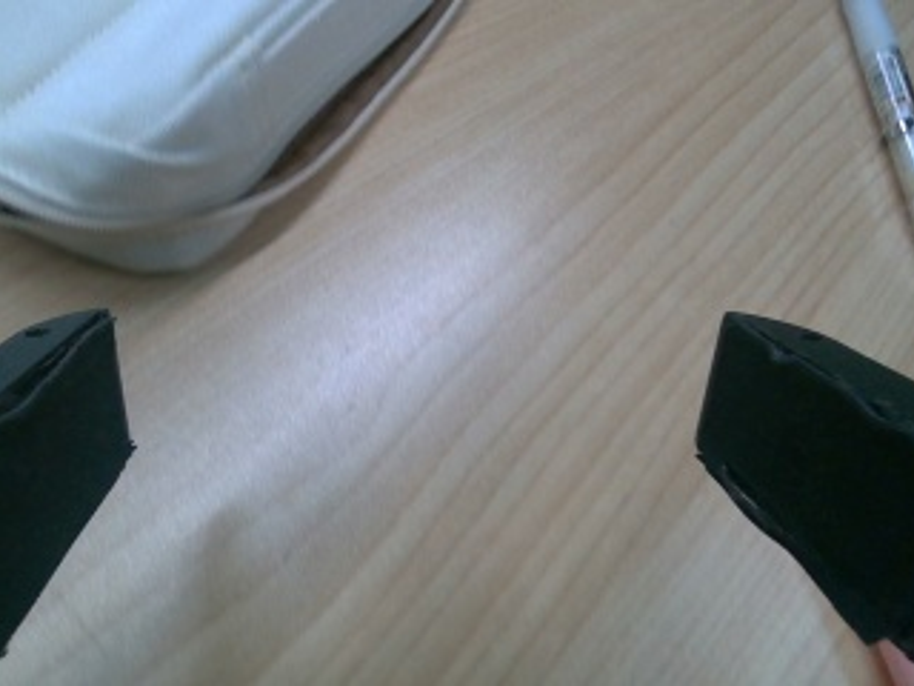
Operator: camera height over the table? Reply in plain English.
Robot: It's 14.8cm up.
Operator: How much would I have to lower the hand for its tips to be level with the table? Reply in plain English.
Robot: The drop is 4.8cm.
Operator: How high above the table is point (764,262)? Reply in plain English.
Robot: It's 0.0cm up.
